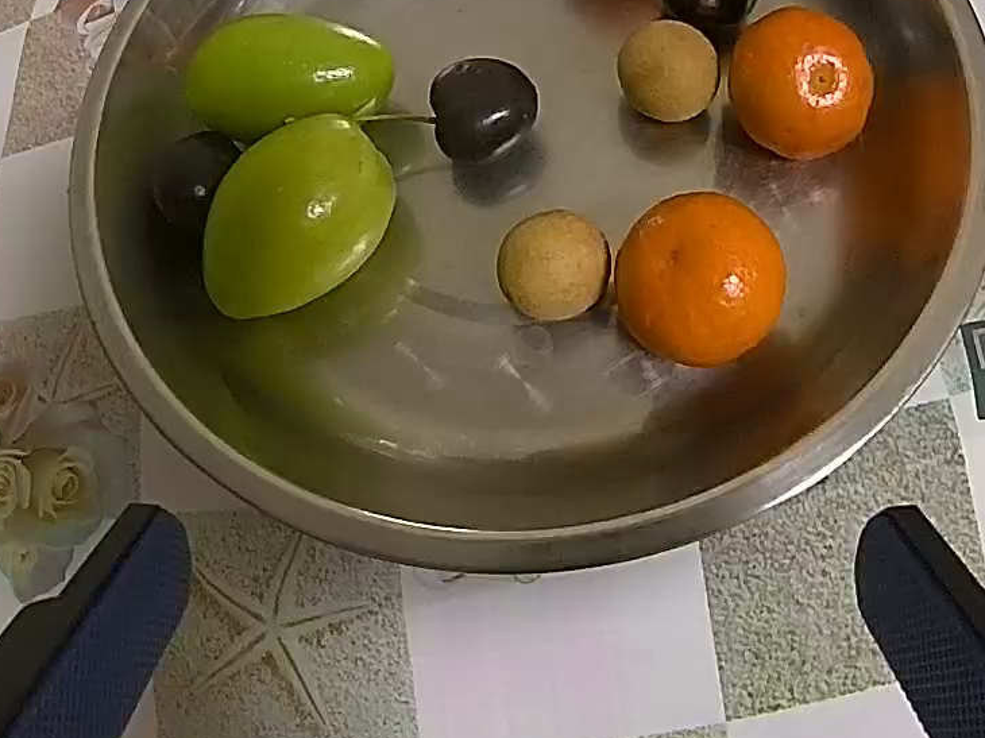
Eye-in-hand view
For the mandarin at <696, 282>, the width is 3.5 centimetres.
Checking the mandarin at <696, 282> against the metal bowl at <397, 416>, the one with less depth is the mandarin.
